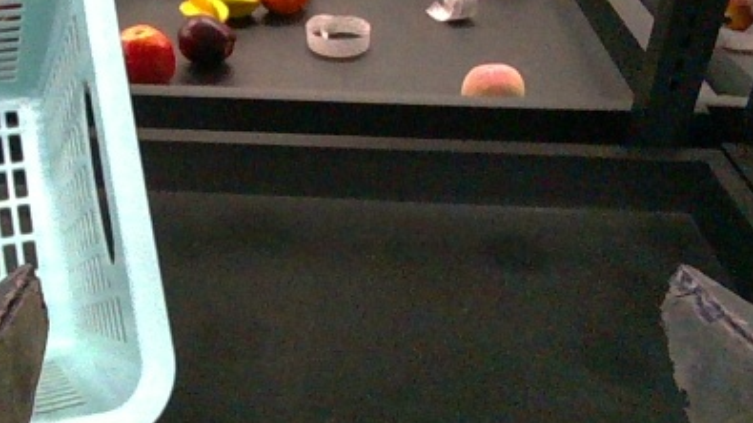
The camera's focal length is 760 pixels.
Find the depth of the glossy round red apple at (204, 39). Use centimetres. Roughly 108.7cm.
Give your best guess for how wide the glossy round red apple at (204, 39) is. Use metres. Roughly 0.077m.
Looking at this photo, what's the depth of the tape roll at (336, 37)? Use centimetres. Roughly 115.9cm.
